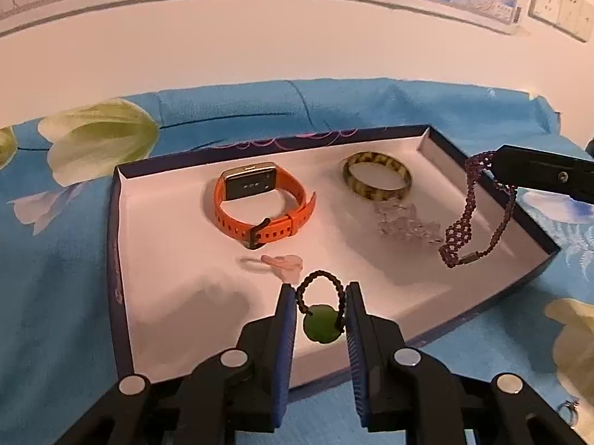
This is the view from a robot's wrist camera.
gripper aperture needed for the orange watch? About 68 mm.
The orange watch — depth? That's 242 mm.
